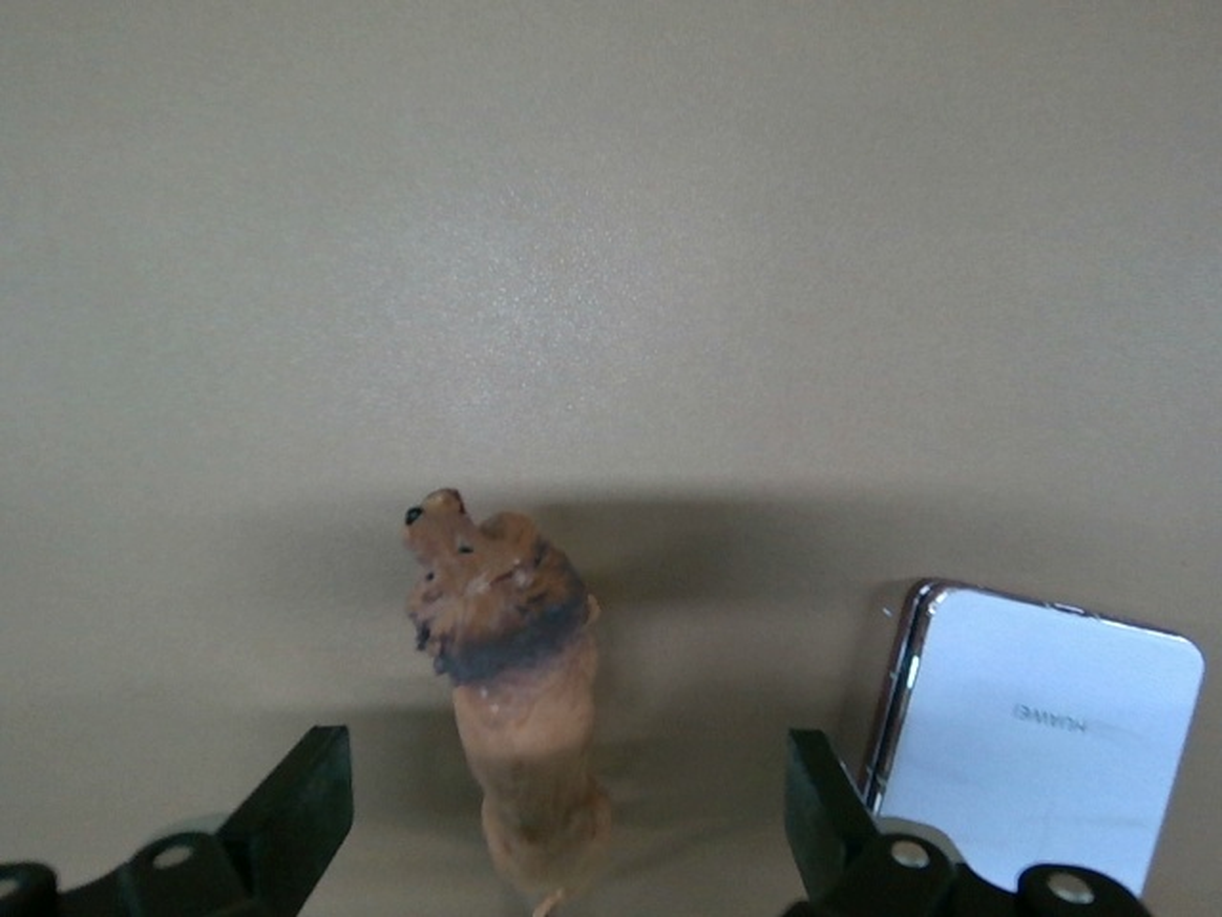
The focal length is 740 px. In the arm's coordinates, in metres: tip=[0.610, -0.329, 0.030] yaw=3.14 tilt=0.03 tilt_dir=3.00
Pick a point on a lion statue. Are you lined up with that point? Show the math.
Lion statue: at (506, 700)
Where the gripper would land: (570, 746)
Offset right in the picture ≈ -0.011 m
Offset up in the picture ≈ 0.017 m
Picture right, in the arm's axes = (cos(yaw), sin(yaw)) = (cos(3.14), sin(3.14)) = (-1.000, 0.002)
Picture up, in the arm's axes = (-sin(yaw), cos(yaw)) = (-0.002, -1.000)
Move = offset right × picture right + offset up × picture up = -0.011 × (-1.000, 0.002) + 0.017 × (-0.002, -1.000) = (0.011, -0.017) m
Goal = tip + move = (0.610, -0.329) + (0.011, -0.017) = (0.621, -0.346) m
Distance to move = √(0.011² + (-0.017)²) = 0.02025 m
Lined up (within 0.02 m)? 0.02025 ≥ 0.02, so no
